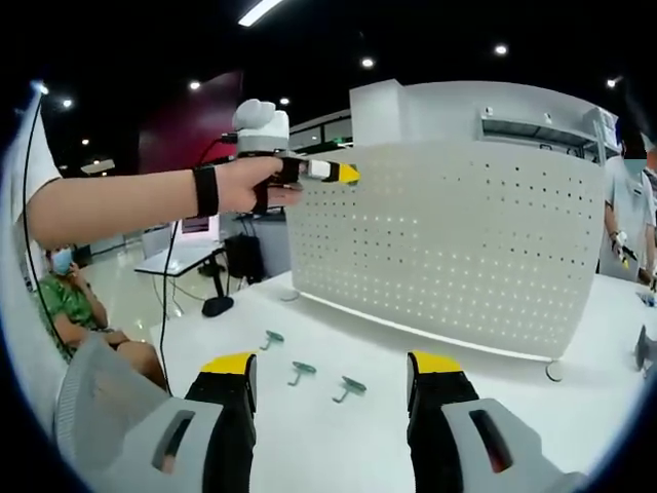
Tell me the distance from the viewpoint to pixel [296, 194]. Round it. 30 cm
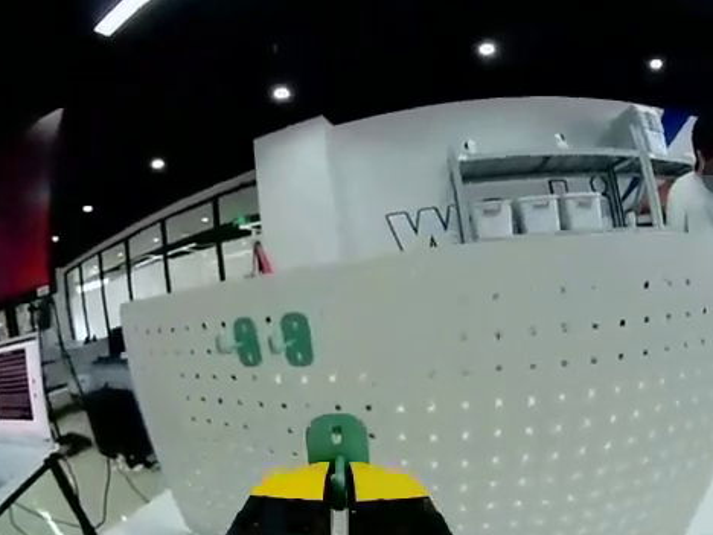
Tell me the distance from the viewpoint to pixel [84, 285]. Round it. 443 cm
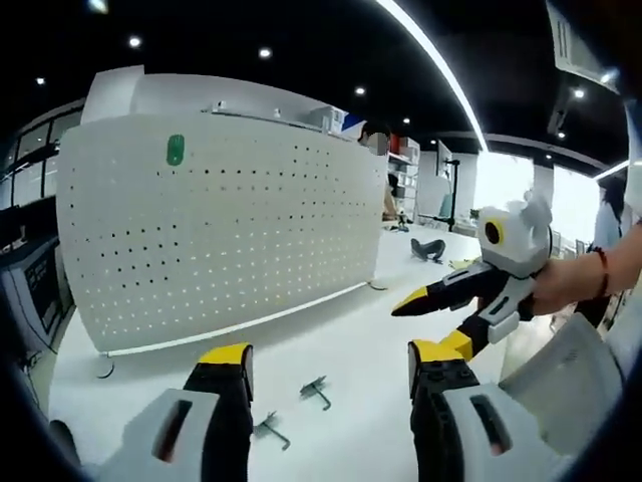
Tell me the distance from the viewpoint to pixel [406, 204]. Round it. 474 cm
